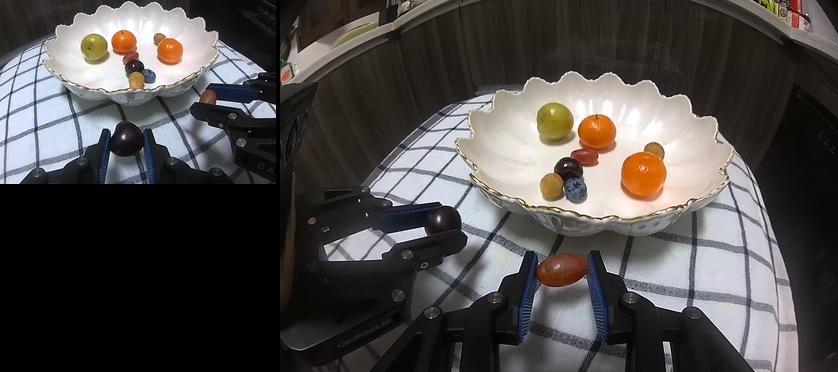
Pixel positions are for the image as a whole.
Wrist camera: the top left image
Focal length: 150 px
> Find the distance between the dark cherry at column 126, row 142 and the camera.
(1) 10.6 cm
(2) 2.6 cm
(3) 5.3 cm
(1)
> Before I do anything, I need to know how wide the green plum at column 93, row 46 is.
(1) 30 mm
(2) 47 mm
(2)
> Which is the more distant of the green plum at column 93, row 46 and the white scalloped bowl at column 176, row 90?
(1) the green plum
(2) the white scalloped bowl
(1)
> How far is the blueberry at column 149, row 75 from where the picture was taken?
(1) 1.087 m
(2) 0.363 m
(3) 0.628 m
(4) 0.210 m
(4)
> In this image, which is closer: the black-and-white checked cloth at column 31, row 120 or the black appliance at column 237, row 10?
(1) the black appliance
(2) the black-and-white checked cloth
(2)
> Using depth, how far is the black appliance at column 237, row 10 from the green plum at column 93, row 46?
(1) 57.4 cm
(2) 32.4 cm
(1)
